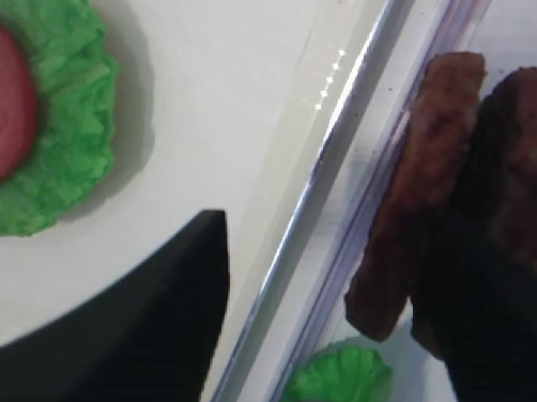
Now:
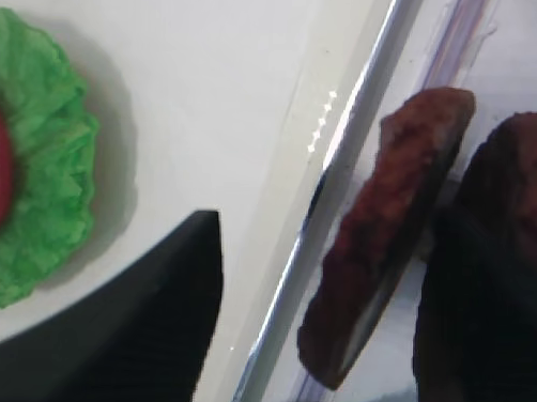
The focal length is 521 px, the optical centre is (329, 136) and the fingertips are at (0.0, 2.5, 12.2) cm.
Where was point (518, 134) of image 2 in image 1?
[519, 87]
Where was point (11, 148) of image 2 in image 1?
[34, 86]
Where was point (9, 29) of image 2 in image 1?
out of view
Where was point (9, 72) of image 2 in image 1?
[30, 12]
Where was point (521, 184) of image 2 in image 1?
[516, 134]
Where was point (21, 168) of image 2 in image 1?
[45, 106]
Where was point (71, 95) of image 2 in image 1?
[91, 37]
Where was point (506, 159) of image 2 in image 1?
[506, 111]
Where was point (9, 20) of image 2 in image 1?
out of view
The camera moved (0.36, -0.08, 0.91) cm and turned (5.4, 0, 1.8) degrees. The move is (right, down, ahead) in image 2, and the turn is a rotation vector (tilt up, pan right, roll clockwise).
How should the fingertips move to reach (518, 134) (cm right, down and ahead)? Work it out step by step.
In image 1: (519, 87)
Lens distortion: small
Without the rotation = (519, 87) rotated by (-5.4, 0, -1.8) degrees = (517, 130)
Disparity in y = 130 − 134 = -4 px, too small to triangulate
Depth by eye ≈ 13.0 cm
Right of the camera = (x − centre x) × depth / focal length = (518 − 329) × 13.0 / 521 = 4.7 cm
Down from the camera = (y − centre y) × depth / focal length = (134 − 136) × 13.0 / 521 = 0.0 cm
Offset = (right, down, depth) − fingertips = (4.7, 0.0, 13.0) − (0.0, 2.5, 12.2) = (4.7, -2.5, 0.8) cm
Would the fingertips close on that exact spot? no
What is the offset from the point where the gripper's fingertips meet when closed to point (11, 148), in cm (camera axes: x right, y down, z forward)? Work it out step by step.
In image 1: (34, 86)
Lens distortion: small
Without the rotation = (34, 86) rotated by (-5.4, 0, -1.8) degrees = (34, 144)
Disparity in x = 34 − 11 = 23 px
Pixels from centre = 34 − 329 = -295 px
Depth = (focal length × move right − pixels from centre × move ahead) / disparity = (521 × 0.36 − (-295) × 0.91) / 23 = (187.56 − (-268.45)) / 23 = 456.01 / 23 = 19.8 cm
Right of the camera = (x − centre x) × depth / focal length = (11 − 329) × 19.8 / 521 = -12.1 cm
Down from the camera = (y − centre y) × depth / focal length = (148 − 136) × 19.8 / 521 = 0.5 cm
Offset = (right, down, depth) − fingertips = (-12.1, 0.5, 19.8) − (0.0, 2.5, 12.2) = (-12.1, -2.0, 7.6) cm
Would the fingertips close on that exact spot? no
